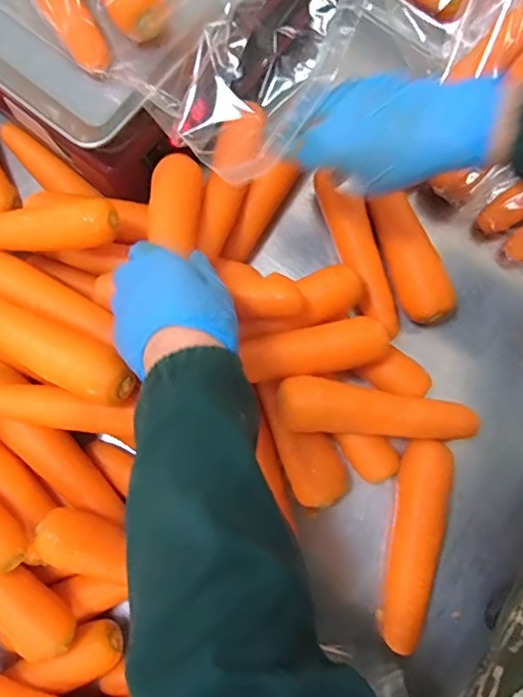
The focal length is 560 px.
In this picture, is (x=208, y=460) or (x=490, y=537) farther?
(x=490, y=537)

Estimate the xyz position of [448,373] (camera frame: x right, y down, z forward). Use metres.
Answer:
(0.175, 0.024, 0.526)

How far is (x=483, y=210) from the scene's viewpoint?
52.3 centimetres

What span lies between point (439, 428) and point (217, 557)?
0.838 feet

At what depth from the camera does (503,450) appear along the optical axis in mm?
511

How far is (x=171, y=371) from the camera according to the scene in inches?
12.50

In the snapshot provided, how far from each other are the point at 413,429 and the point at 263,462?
0.131m

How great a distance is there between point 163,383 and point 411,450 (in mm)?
249

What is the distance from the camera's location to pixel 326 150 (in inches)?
15.74

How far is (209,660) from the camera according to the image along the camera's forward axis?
9.74 inches

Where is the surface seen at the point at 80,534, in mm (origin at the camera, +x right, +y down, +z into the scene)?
(-139, 144, 426)

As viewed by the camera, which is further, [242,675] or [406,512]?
[406,512]

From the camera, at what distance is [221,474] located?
0.299 m

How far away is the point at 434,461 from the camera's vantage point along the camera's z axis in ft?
1.518

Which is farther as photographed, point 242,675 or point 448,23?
point 448,23

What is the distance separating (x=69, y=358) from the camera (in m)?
0.416

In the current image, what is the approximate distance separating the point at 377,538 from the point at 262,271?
0.267 meters

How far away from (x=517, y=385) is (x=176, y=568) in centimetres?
38.3

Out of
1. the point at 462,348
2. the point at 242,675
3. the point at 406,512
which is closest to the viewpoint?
the point at 242,675

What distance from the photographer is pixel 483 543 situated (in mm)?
486

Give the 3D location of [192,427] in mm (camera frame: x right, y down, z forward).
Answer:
(-38, 43, 301)

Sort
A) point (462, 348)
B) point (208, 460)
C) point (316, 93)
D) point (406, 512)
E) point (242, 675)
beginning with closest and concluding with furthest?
point (242, 675), point (208, 460), point (316, 93), point (406, 512), point (462, 348)

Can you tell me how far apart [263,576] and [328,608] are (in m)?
0.234
